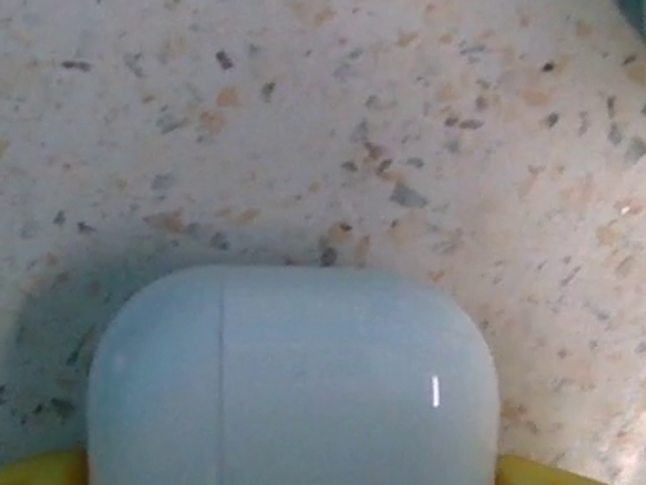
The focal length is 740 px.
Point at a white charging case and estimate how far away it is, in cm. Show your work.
Location: (296, 423)
Edge pixels: (91, 473), (493, 473)
Apparent size = 493 - 91 = 402 px
True size: about 4.3 cm
Depth = focal length * true size / apparent size = 740 * 4.3 / 402 = 7.9 cm
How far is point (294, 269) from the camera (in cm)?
8.2
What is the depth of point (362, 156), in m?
0.089
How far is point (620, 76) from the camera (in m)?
0.089
